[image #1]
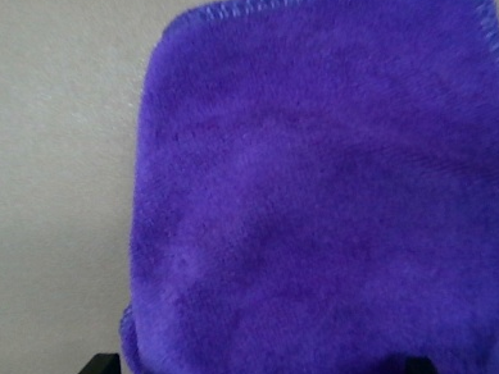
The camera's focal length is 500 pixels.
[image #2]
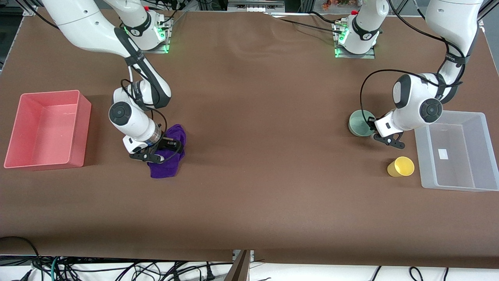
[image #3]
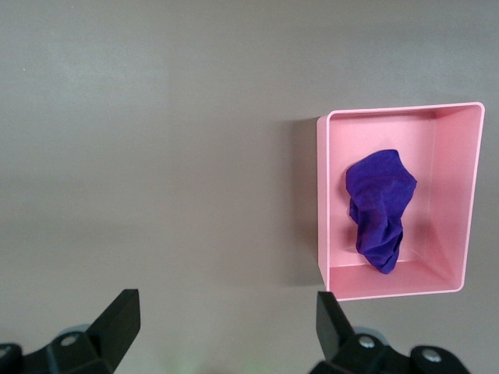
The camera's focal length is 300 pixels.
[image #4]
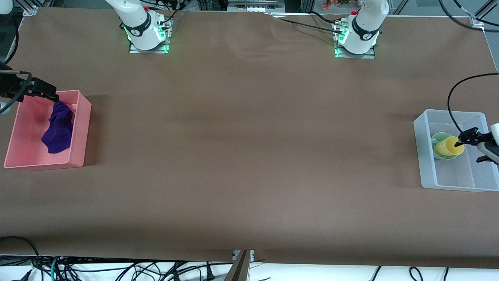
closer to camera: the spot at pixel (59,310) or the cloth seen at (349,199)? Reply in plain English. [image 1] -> the cloth seen at (349,199)
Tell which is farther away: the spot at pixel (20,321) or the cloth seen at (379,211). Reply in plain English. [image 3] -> The spot at pixel (20,321) is more distant.
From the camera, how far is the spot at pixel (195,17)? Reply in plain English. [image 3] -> That's 19.7 in.
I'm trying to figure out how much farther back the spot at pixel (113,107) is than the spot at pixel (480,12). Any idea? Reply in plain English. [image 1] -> Depth difference is 1.3 in.
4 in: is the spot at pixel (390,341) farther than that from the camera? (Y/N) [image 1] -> Y.
